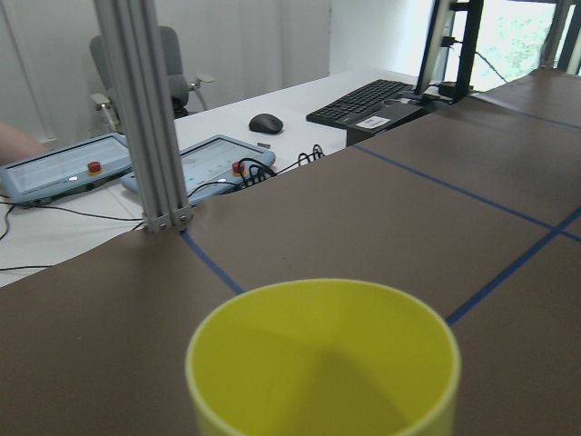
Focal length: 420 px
At what distance from the camera does the spot at pixel (x=527, y=88) appear?
The distance between the lens and the spot at pixel (x=527, y=88) is 1084mm.

Is the spot at pixel (x=45, y=391) in front of the spot at pixel (x=329, y=321), as seen from the camera? (Y/N)
N.

How far does the spot at pixel (x=349, y=117) lie from the point of view of this shot?
The z-distance from the camera to the spot at pixel (x=349, y=117) is 1204mm.

Is the spot at pixel (x=283, y=164) more than 400mm from where the picture was taken? (Y/N)
Y.

Estimate how far the spot at pixel (x=527, y=88) lies from the spot at pixel (x=329, y=321) in the physical scene.
The vector from the spot at pixel (x=329, y=321) to the spot at pixel (x=527, y=88) has a length of 1182mm.

